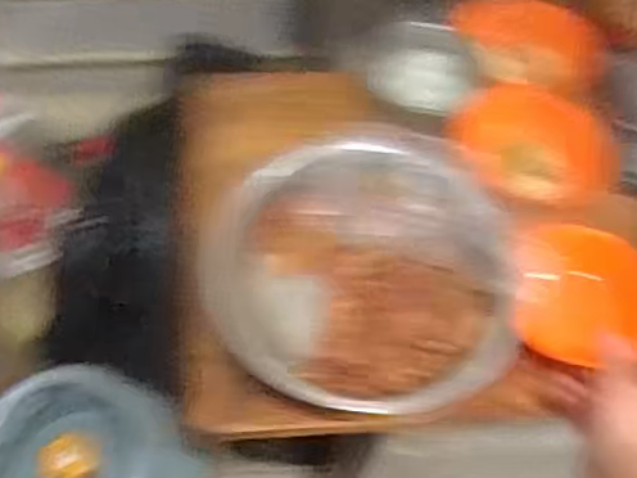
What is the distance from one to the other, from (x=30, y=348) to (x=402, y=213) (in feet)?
2.636

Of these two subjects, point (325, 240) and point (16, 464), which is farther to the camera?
point (16, 464)

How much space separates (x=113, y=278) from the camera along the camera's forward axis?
52.25 inches

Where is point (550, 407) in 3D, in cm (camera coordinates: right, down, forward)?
(21.9, 16.0, 74.8)

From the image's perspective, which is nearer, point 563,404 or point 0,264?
point 563,404

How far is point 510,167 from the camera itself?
2.812ft

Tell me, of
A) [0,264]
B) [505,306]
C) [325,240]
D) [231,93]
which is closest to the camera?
[505,306]

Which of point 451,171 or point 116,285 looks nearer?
point 451,171

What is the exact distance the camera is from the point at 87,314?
4.345ft

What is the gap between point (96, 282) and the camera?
4.337ft

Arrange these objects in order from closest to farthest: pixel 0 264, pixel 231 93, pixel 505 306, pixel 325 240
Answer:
pixel 505 306 → pixel 325 240 → pixel 231 93 → pixel 0 264

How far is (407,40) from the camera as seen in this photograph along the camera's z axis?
87.4cm

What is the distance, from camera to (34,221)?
128.9 cm

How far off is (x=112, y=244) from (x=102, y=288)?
0.253 ft

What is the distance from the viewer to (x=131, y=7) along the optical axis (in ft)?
4.434

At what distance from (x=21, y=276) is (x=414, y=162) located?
0.794 m

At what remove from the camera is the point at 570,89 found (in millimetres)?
925

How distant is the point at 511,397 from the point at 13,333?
896 mm

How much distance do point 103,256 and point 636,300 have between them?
87.7 centimetres

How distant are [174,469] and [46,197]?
0.526m

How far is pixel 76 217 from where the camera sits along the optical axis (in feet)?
4.292

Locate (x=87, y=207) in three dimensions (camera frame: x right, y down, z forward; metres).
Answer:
(-0.391, -0.053, 1.311)

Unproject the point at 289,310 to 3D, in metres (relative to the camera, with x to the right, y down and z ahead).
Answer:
(-0.029, 0.072, 0.785)
